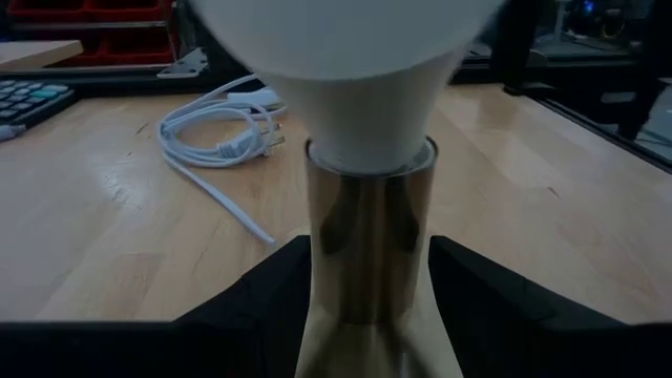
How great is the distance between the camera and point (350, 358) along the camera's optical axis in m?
0.115

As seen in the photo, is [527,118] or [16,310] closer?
[16,310]

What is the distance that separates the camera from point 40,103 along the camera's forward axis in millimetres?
351

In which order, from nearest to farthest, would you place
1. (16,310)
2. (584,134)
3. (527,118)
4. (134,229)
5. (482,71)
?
(16,310) → (134,229) → (584,134) → (527,118) → (482,71)

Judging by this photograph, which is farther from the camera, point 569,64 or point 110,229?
point 569,64

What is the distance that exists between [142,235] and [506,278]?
18.8 centimetres

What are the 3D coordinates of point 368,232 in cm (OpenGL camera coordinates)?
(0.7, -1.0, -8.3)

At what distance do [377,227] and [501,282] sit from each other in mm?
29

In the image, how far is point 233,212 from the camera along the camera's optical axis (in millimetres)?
206

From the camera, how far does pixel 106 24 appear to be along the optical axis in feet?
8.595

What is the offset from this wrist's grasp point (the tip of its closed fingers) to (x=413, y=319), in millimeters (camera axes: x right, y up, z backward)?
(20, -34, -29)

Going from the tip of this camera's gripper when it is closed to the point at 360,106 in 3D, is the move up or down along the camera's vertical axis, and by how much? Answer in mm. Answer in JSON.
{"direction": "up", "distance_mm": 34}

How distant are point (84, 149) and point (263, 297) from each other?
1.001ft

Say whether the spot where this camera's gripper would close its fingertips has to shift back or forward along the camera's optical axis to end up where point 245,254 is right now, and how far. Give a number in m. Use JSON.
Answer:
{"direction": "forward", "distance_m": 0.067}

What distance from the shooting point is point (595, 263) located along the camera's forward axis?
0.167 metres

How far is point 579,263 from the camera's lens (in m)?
0.167

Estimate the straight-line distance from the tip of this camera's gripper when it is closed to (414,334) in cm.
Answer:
4.8

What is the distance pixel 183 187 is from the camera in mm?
234

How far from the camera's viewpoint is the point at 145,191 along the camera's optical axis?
0.229 meters

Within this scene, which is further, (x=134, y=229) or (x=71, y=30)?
(x=71, y=30)

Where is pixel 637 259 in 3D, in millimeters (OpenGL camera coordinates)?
(150, -34, -168)

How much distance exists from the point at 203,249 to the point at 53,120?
0.984 ft

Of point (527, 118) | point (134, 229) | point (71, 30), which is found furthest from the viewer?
point (71, 30)

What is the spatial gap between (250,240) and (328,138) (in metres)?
0.131

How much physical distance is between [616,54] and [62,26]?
343.9 cm

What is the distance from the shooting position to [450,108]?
0.363 m

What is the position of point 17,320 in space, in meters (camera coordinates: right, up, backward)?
(-0.140, -0.056, -0.147)
